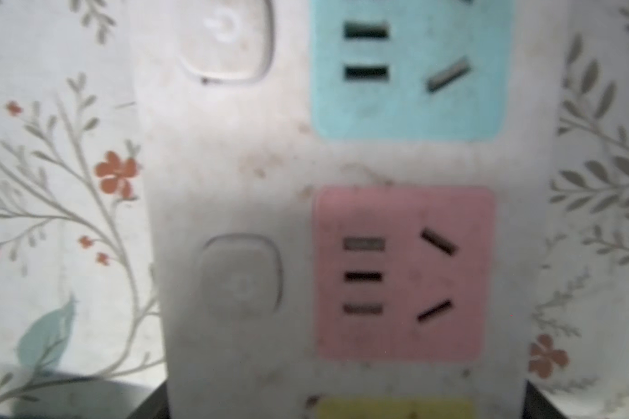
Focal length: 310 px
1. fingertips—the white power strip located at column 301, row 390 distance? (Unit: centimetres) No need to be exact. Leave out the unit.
3
